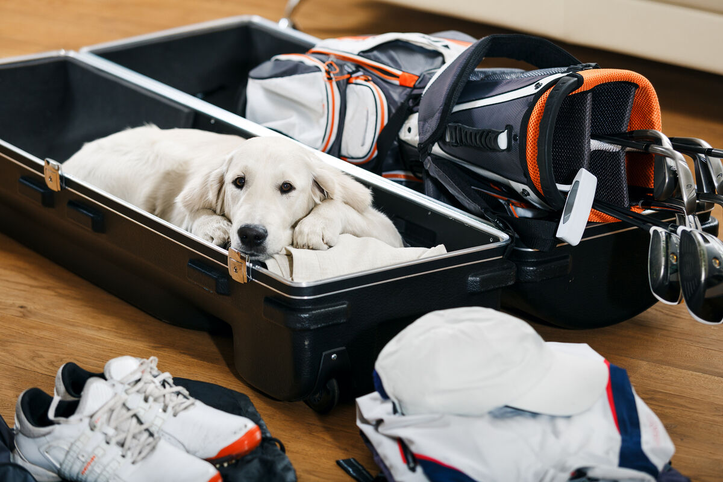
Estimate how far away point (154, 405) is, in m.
2.737
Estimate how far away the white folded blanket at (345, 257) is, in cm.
293.0
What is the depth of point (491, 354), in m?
2.649
